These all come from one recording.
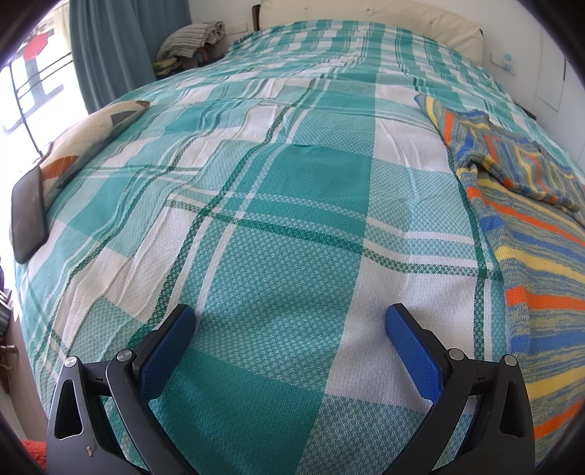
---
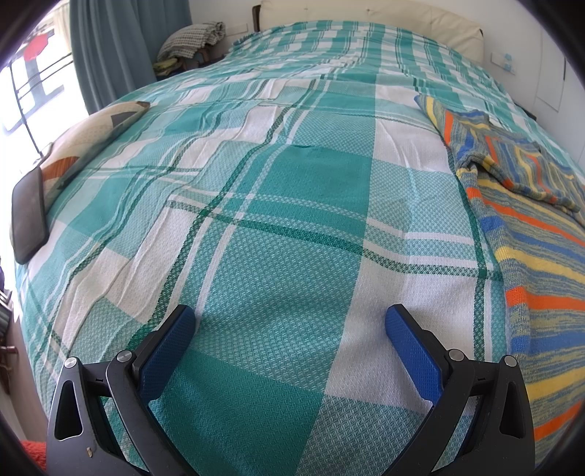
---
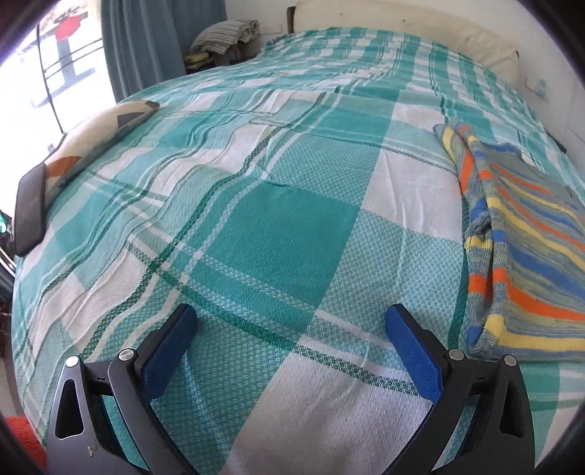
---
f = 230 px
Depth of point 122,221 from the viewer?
Depth: 141 mm.

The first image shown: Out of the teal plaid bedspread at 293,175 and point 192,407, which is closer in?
Point 192,407 is closest.

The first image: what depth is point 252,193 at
That's 140 mm.

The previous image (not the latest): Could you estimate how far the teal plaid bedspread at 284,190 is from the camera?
That's 139 mm.

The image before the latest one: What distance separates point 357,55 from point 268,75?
The distance is about 718 mm.

